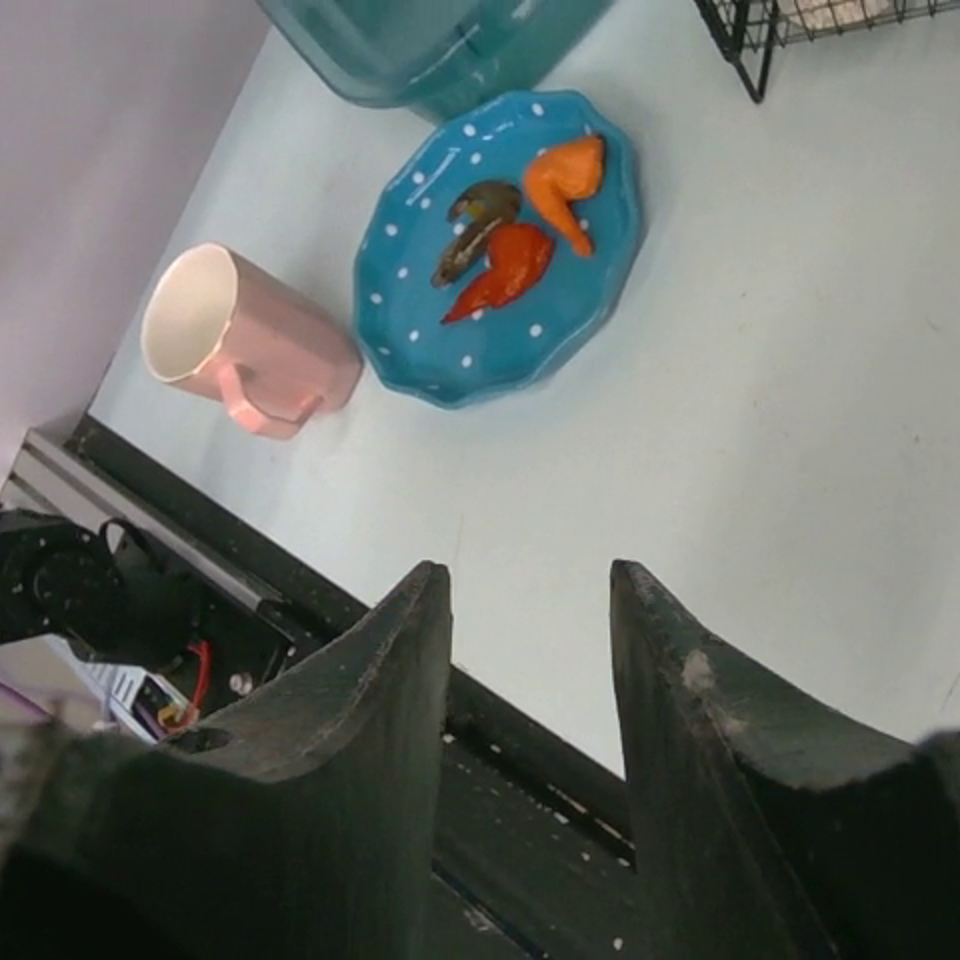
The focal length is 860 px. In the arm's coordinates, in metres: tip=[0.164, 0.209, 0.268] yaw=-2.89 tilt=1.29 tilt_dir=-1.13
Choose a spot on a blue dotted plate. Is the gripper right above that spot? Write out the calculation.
Blue dotted plate: at (453, 365)
Spot straight below the gripper: (874, 702)
Error right in the picture ≈ -0.206 m
Error up in the picture ≈ 0.203 m
Picture right, in the arm's axes = (cos(yaw), sin(yaw)) = (cos(-2.89), sin(-2.89)) = (-0.969, -0.249)
Picture up, in the arm's axes = (-sin(yaw), cos(yaw)) = (0.249, -0.969)
Move = error right * picture right + error up * picture up = -0.206 * (-0.969, -0.249) + 0.203 * (0.249, -0.969) = (0.250, -0.145) m
Target = tip + move = (0.164, 0.209) + (0.250, -0.145) = (0.414, 0.064) m
Length of the move = sqrt(0.250^2 + (-0.145)^2) = 0.289 m
Lined up (within 0.02 m)? 0.289 >= 0.02, so no
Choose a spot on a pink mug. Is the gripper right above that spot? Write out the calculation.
Pink mug: at (247, 345)
Spot straight below the gripper: (874, 702)
Error right in the picture ≈ -0.277 m
Error up in the picture ≈ 0.195 m
Picture right, in the arm's axes = (cos(yaw), sin(yaw)) = (cos(-2.89), sin(-2.89)) = (-0.969, -0.249)
Picture up, in the arm's axes = (-sin(yaw), cos(yaw)) = (0.249, -0.969)
Move = error right * picture right + error up * picture up = -0.277 * (-0.969, -0.249) + 0.195 * (0.249, -0.969) = (0.317, -0.120) m
Target = tip + move = (0.164, 0.209) + (0.317, -0.120) = (0.481, 0.089) m
Length of the move = sqrt(0.317^2 + (-0.120)^2) = 0.339 m
Lined up (within 0.02 m)? 0.339 >= 0.02, so no
